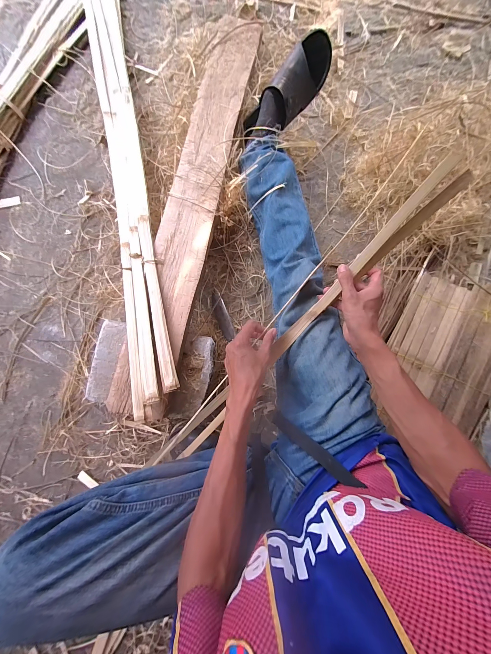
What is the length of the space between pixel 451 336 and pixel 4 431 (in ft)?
3.796

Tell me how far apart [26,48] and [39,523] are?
1.173 m

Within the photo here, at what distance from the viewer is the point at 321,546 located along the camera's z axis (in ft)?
0.837

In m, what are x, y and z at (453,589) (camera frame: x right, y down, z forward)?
(0.152, 0.193, 0.175)

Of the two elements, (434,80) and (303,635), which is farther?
(434,80)

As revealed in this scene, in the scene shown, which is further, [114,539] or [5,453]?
[5,453]

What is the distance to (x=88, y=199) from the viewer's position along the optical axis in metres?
0.694

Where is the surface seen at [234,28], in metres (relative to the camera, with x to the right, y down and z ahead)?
(-0.030, -0.832, 0.666)

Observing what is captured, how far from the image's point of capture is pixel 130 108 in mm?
640

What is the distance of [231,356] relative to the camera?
41.1cm

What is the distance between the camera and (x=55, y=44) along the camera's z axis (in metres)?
0.691

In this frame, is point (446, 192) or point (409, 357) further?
point (409, 357)

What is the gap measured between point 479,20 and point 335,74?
0.440 metres

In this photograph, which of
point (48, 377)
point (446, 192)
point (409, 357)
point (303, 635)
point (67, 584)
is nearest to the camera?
point (303, 635)

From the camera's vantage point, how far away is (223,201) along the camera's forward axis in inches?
24.28

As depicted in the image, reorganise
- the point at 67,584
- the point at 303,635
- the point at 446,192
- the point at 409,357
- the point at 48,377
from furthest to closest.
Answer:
the point at 48,377, the point at 409,357, the point at 446,192, the point at 67,584, the point at 303,635

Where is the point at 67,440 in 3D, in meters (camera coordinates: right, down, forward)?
(-0.463, 0.297, 0.624)

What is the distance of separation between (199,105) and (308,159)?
1.067 feet

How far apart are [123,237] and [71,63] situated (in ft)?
2.050

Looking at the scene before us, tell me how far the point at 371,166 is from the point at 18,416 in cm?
114.8

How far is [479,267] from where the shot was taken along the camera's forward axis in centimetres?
65.1

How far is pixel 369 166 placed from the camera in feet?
2.034

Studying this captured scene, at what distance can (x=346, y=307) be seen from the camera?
1.283ft
